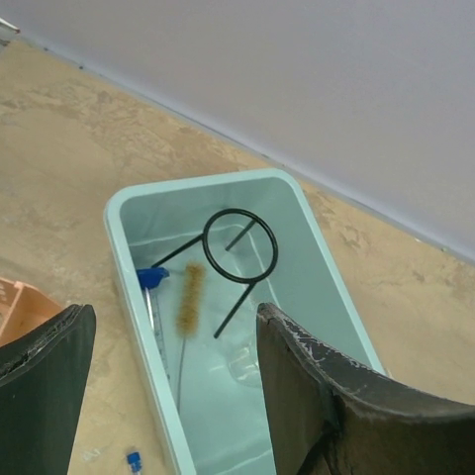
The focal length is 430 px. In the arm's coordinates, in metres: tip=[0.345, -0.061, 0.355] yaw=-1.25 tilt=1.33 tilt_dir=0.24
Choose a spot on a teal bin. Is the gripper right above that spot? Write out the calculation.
Teal bin: pixel (206, 390)
Spot straight below the gripper: (81, 412)
Gap right in the picture: about 0.135 m
Gap up in the picture: about 0.029 m
Picture right, in the arm's axes = (cos(yaw), sin(yaw)) = (cos(-1.25), sin(-1.25)) = (0.315, -0.949)
Picture up, in the arm's axes = (-sin(yaw), cos(yaw)) = (0.949, 0.315)
Move = gap right * picture right + gap up * picture up = 0.135 * (0.315, -0.949) + 0.029 * (0.949, 0.315) = (0.070, -0.119) m
Target = tip + move = (0.345, -0.061) + (0.070, -0.119) = (0.415, -0.180) m
Distance to move = sqrt(0.070^2 + (-0.119)^2) = 0.138 m
Lined up (within 0.02 m)? 0.138 >= 0.02, so no
